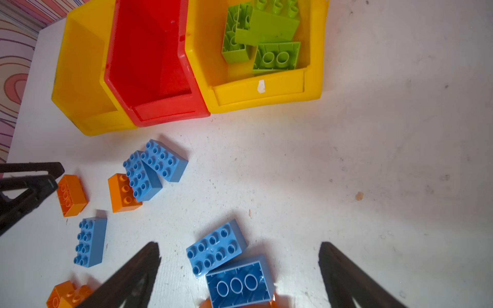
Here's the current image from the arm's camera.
> Could the gripper sweep through the whole right half of the photo and hit the part of the red bin at (149, 79)? Return JSON.
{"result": "no"}
> A scan reads the image's pixels row by row starting from the bottom. Which does it reach first, the green brick at (276, 57) or the pronged orange lego at (124, 202)? Return JSON.
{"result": "the pronged orange lego"}
> Horizontally in the camera view, the space between the pronged orange lego at (124, 202) and the green brick at (276, 57) lies on which side of the pronged orange lego at (124, 202), left or right? Return JSON.
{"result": "right"}
> On which side of the pronged orange lego at (124, 202), left or right as the camera sees it, should a brace go so it doesn't tip when the gripper pulls it sideways? Return JSON.
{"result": "right"}
